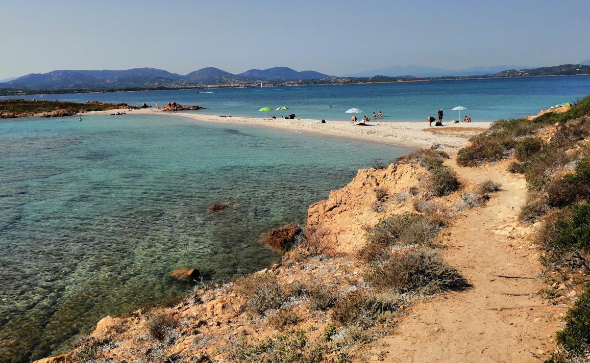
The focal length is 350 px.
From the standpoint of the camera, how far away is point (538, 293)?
5.97 meters

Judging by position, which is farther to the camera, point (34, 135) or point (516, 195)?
point (34, 135)

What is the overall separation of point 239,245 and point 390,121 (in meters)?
36.3

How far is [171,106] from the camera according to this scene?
240ft

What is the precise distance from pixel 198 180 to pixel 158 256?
30.5 ft

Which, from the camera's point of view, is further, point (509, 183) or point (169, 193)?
point (169, 193)

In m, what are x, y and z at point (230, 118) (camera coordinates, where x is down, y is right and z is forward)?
(-9.88, -9.98, 54.65)

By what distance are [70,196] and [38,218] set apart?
3.11m

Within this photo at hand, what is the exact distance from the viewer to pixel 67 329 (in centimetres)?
811

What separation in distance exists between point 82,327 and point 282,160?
704 inches

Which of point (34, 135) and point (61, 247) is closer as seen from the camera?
point (61, 247)

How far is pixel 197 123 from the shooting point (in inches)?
2002

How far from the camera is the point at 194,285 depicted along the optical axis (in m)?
9.75

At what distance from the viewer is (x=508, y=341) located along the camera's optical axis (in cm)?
505

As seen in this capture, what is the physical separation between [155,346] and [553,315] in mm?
6558

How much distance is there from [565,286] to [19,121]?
243 ft

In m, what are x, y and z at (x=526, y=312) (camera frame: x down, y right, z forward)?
(2.04, 3.61, 5.59)

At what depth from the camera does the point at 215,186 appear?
1904 centimetres

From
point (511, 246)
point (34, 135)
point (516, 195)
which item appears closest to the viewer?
point (511, 246)

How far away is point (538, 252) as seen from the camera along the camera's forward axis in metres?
7.29

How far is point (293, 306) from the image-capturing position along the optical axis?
266 inches

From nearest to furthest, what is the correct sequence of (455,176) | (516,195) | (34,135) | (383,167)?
(516,195), (455,176), (383,167), (34,135)

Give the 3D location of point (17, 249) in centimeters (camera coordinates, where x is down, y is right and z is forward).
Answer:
(230, -946, 1186)
